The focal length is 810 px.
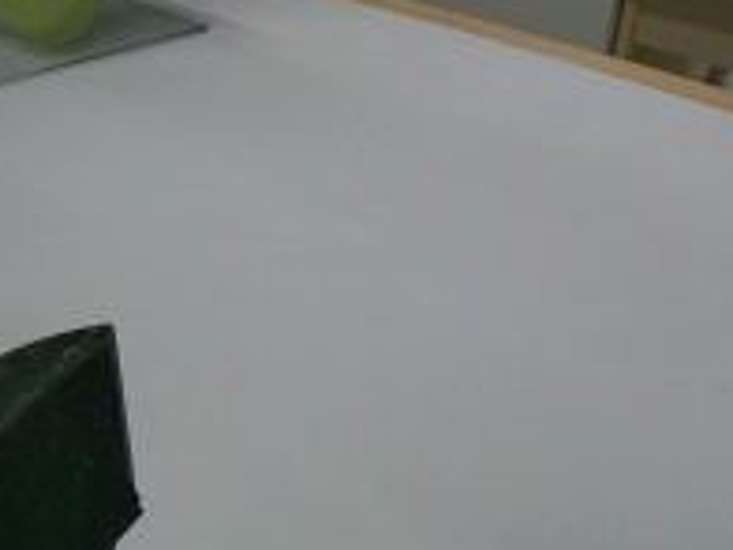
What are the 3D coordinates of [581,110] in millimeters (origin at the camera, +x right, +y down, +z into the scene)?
(110, -83, 407)

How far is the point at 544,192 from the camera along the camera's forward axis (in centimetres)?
33.2

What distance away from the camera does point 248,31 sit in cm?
48.7

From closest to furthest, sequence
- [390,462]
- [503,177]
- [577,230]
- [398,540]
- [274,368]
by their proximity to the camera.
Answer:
[398,540] < [390,462] < [274,368] < [577,230] < [503,177]

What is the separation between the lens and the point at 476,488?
19.9 centimetres

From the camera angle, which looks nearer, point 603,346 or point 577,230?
point 603,346

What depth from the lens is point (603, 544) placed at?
186mm

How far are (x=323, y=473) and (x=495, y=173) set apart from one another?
180mm

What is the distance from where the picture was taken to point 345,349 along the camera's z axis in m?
0.244

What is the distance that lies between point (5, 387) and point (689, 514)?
0.551ft

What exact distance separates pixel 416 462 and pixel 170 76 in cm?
28.4

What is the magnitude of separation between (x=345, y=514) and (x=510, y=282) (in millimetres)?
113

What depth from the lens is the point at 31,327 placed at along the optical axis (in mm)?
250

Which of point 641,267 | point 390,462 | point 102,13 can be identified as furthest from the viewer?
point 102,13

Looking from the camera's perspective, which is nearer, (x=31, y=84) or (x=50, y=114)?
(x=50, y=114)

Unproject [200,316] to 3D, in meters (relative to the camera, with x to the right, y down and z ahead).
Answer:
(-0.051, 0.013, 0.257)

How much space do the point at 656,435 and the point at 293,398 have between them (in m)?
0.101

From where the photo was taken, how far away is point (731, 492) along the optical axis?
0.199 m

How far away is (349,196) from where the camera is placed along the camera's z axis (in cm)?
32.4

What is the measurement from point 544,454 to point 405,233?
115mm

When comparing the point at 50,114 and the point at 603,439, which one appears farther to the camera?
the point at 50,114

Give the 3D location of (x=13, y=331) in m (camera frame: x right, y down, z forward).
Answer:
(-0.103, 0.017, 0.248)

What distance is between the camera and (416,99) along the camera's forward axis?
411 mm
